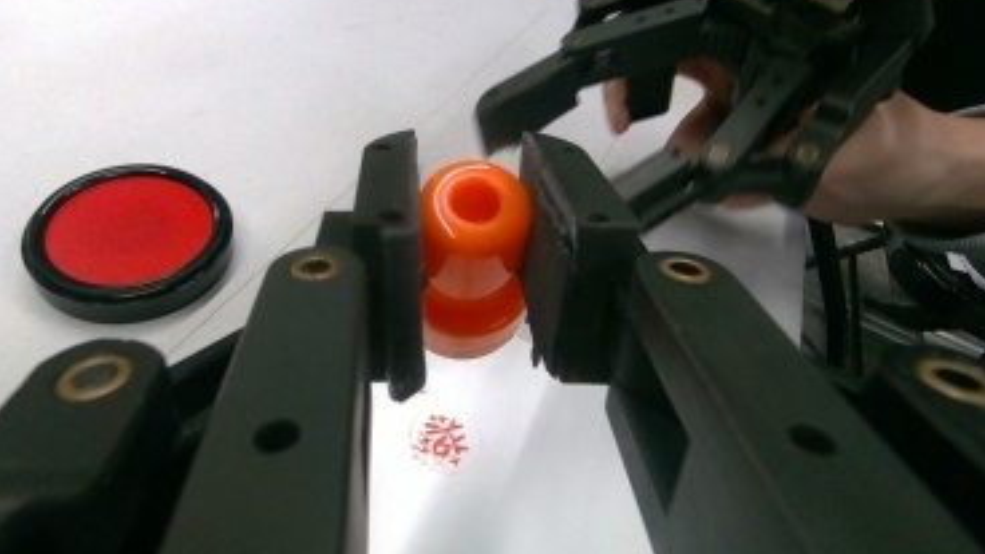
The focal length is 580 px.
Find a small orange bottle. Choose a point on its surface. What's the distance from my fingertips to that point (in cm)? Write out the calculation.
Where the fingertips would meet: pixel (453, 213), depth ≈ 10.8 cm
Small orange bottle: pixel (472, 196), depth ≈ 9.5 cm
Ahead = object depth − fingertip depth = 9.5 − 10.8 = -1.3 cm
Right of the fingertips ≈ 0.2 cm
Down from the fingertips ≈ -0.2 cm
Straight-line distance = √(ahead² + right² + down²) = √((-1.3)² + 0.2² + (-0.2)²) = 1.3 cm
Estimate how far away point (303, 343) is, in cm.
5.9
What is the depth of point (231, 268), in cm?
21.8
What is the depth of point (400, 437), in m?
0.183
